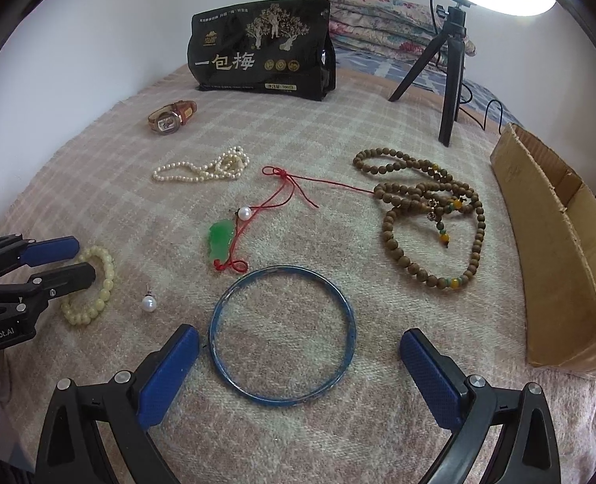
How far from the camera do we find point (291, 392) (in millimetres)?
91

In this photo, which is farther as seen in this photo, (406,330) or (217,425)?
(406,330)

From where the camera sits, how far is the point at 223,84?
0.315m

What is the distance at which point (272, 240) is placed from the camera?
14.0 centimetres

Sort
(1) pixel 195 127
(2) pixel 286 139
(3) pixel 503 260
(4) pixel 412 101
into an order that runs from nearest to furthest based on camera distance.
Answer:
(3) pixel 503 260 → (2) pixel 286 139 → (1) pixel 195 127 → (4) pixel 412 101

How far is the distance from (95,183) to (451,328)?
32.6cm

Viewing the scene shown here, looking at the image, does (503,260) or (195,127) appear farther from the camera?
(195,127)

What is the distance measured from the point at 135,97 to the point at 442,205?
568 mm

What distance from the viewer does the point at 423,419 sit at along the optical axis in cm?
8.0

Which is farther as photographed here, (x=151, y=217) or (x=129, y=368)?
(x=151, y=217)

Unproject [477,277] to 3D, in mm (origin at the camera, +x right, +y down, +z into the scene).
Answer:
(116, 21, 125)

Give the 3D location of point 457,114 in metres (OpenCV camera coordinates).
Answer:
(0.264, -0.216, 0.299)

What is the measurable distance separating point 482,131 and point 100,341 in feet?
1.752

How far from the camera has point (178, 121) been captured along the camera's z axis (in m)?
0.235

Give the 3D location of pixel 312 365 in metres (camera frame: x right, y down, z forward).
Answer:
(0.007, 0.055, 0.099)

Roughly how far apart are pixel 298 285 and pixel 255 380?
0.053 meters

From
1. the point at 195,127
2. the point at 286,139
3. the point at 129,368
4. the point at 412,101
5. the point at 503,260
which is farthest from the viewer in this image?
the point at 412,101

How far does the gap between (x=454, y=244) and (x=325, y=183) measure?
0.101 m

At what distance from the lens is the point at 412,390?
0.089 meters

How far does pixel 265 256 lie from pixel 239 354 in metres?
0.055

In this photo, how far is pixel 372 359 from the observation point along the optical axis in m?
0.100

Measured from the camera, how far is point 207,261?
0.131 meters

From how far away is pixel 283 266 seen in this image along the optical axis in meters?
0.129
